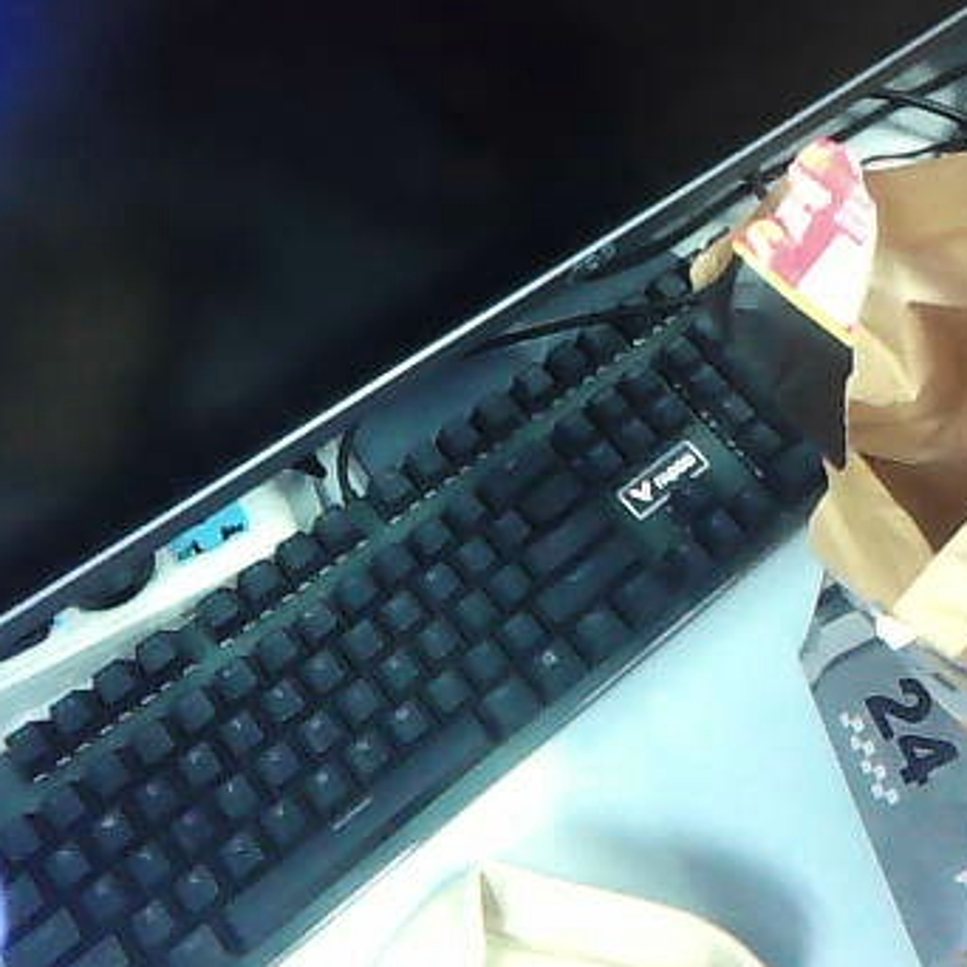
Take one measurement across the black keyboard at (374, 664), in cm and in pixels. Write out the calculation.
Real span ≈ 13.2 cm
Edge pixels: (286, 542), (471, 800)
Span in the image = √((471 − 286)² + (800 − 542)²) = 317 px
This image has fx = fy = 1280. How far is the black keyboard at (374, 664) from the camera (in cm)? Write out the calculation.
Depth = focal length × real span / span in the image = 1280 × 13.2 / 317 = 53.3 cm
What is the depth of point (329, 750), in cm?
51.6
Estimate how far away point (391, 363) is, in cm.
47.7
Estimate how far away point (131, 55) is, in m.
0.310
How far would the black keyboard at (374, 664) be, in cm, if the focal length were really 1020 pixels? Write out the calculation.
Depth = focal length × real span / span in the image = 1020 × 13.2 / 317 = 42.5 cm
